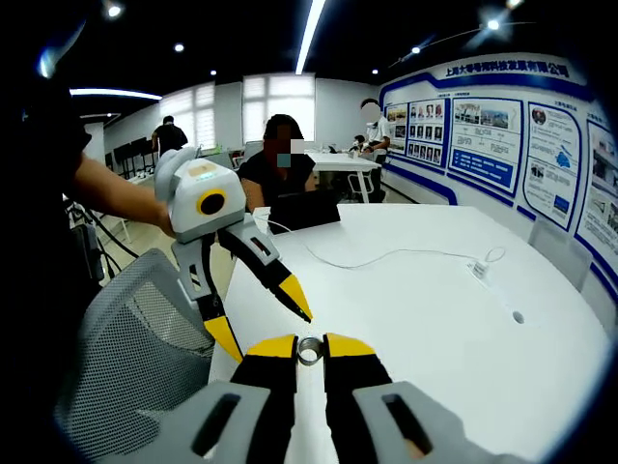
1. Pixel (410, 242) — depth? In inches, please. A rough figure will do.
about 21 in
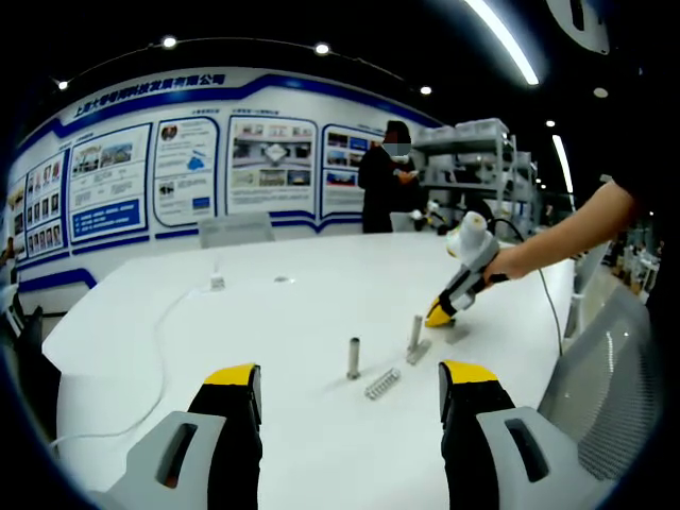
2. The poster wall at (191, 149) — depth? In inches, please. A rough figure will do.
about 62 in
